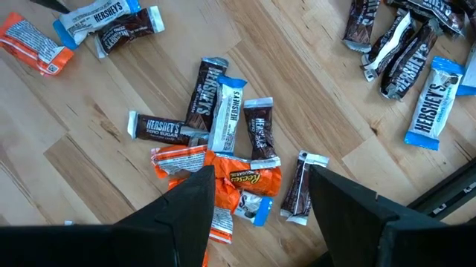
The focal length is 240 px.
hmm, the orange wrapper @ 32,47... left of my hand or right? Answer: left
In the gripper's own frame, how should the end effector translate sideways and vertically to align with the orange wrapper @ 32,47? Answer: 23.3 centimeters to the left, then 5.3 centimeters up
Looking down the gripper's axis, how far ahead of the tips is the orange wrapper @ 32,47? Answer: 17.2 centimeters
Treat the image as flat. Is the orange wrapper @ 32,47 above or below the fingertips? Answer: above
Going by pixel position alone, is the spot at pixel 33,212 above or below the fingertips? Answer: below
